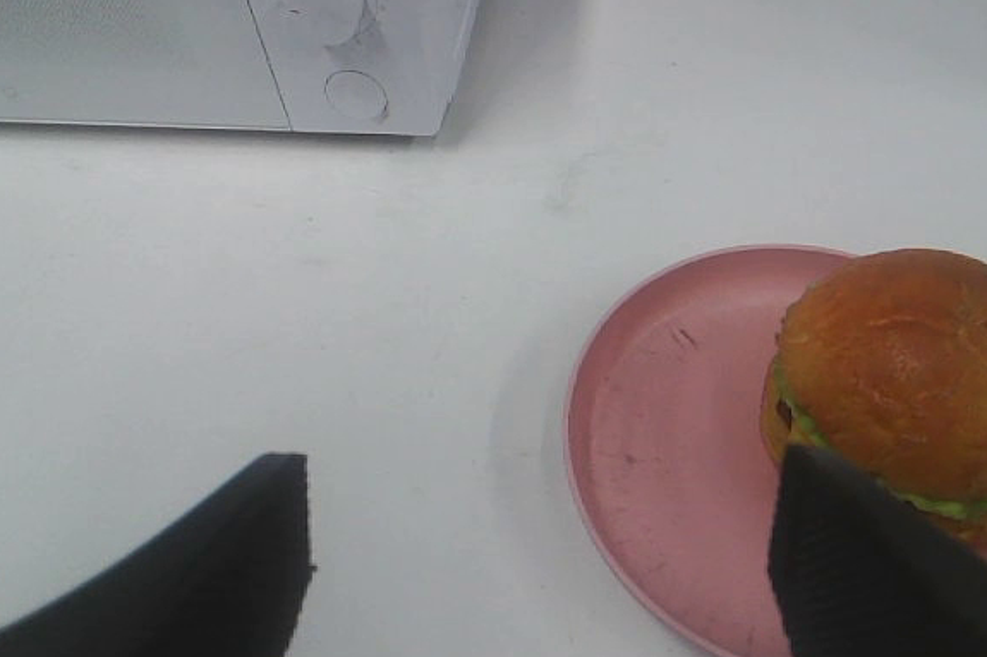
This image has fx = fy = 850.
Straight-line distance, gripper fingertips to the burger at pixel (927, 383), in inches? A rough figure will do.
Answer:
roughly 9 inches
